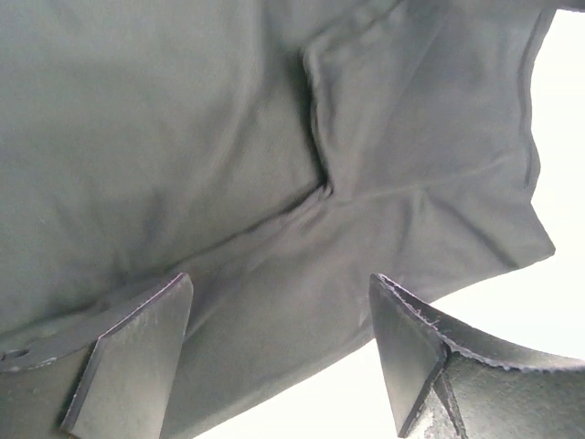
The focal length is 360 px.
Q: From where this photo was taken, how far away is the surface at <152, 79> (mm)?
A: Looks like 155 mm.
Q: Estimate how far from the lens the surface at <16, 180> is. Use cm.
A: Its depth is about 13.9 cm.
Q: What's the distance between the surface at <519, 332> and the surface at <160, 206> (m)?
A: About 0.351 m.
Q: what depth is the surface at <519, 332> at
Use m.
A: Its depth is about 0.344 m.
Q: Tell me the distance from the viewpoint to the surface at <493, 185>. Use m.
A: 0.283 m.
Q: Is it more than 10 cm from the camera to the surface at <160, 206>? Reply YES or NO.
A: YES
